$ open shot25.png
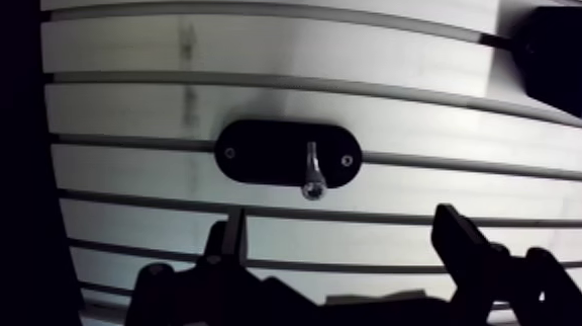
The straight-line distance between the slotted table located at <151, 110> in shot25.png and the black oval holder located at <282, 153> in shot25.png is ten centimetres.
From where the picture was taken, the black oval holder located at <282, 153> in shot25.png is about twenty-seven centimetres away.
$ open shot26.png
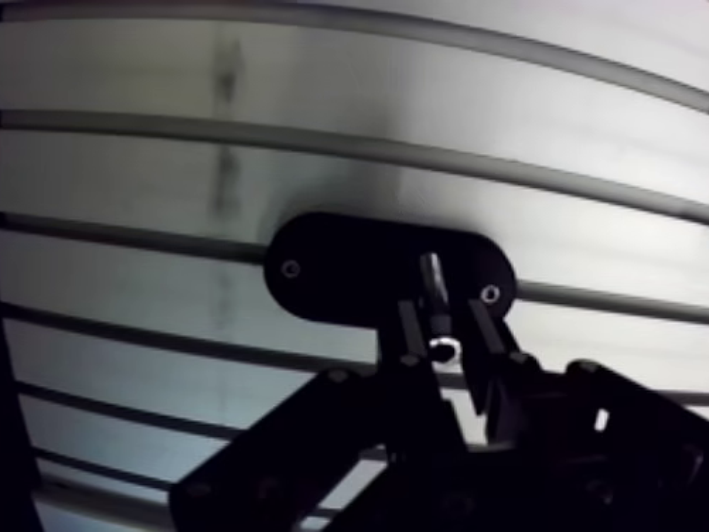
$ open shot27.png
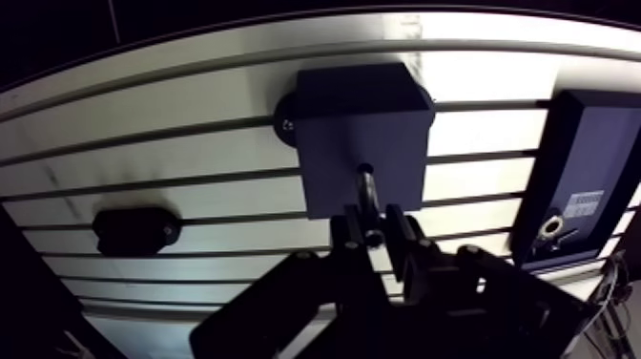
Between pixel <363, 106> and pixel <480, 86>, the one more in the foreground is pixel <363, 106>.
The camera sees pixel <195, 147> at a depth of twenty-nine centimetres.
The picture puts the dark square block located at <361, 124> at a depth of nineteen centimetres.
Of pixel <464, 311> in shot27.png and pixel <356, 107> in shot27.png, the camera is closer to pixel <464, 311> in shot27.png.
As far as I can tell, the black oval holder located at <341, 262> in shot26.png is twenty-two centimetres from the camera.
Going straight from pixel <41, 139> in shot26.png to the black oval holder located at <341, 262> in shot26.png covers fifteen centimetres.
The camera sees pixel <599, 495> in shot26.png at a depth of eight centimetres.
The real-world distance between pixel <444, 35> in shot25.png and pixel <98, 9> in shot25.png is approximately twenty-six centimetres.
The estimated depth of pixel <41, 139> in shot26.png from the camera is twenty-one centimetres.
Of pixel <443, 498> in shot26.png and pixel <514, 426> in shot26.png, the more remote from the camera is pixel <514, 426> in shot26.png.
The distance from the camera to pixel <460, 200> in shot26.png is twenty-two centimetres.
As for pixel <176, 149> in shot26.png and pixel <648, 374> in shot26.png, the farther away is pixel <648, 374> in shot26.png.
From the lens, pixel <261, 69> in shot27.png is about twenty-four centimetres away.
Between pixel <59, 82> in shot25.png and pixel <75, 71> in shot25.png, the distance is two centimetres.
